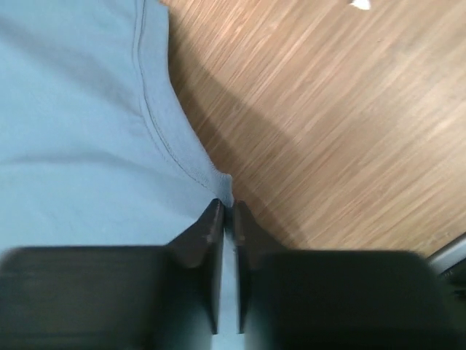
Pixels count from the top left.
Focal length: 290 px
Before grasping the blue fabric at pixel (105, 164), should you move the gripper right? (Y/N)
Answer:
N
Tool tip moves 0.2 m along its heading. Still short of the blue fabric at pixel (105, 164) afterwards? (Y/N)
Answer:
N
